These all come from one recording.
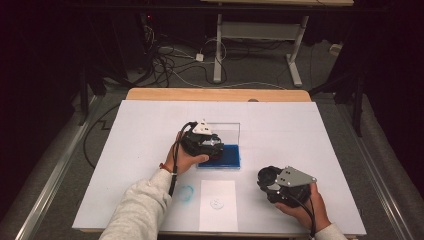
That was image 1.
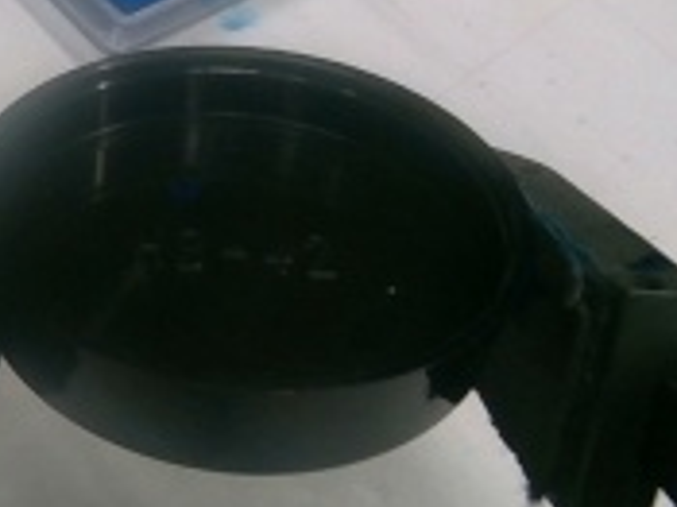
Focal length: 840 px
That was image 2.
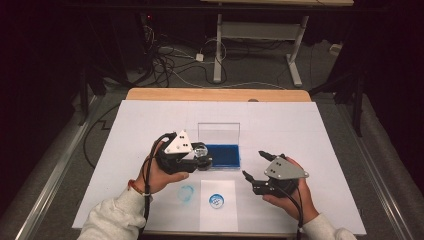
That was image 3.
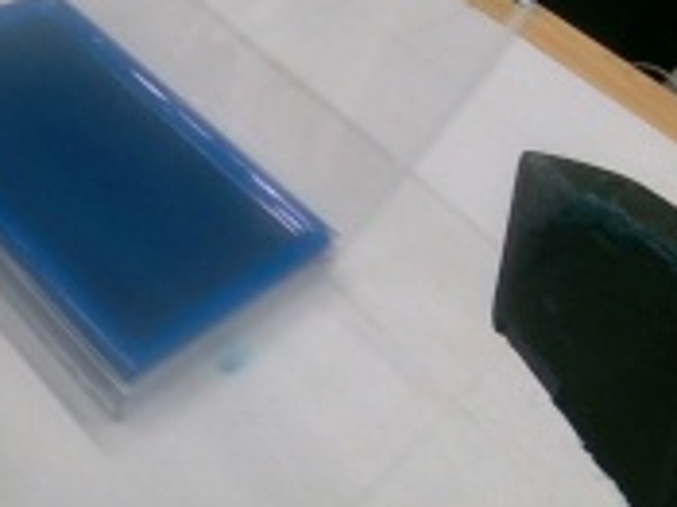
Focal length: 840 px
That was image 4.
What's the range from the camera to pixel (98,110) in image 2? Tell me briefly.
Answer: Pixel (98,110) in image 2 sits about 10.4cm away.
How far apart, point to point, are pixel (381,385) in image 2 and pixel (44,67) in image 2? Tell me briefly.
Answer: I'd say 13.0cm.
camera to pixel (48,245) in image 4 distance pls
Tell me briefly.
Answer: 20.1cm from the camera.
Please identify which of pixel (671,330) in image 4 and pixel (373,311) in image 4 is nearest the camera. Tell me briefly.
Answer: It looks like pixel (671,330) in image 4 is nearer.
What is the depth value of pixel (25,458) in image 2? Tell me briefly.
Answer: That's 13.2cm.
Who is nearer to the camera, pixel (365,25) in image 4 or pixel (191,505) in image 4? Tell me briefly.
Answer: Going with pixel (191,505) in image 4.
